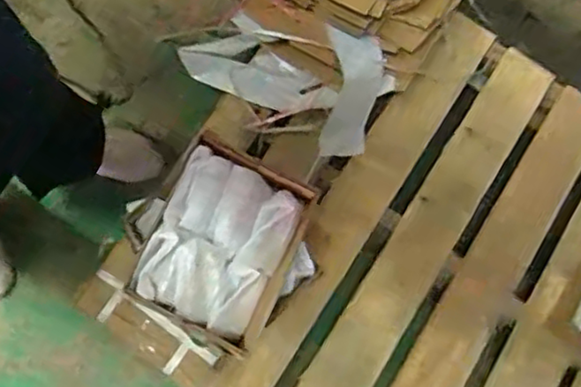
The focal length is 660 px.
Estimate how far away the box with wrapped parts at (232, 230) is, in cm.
70.4
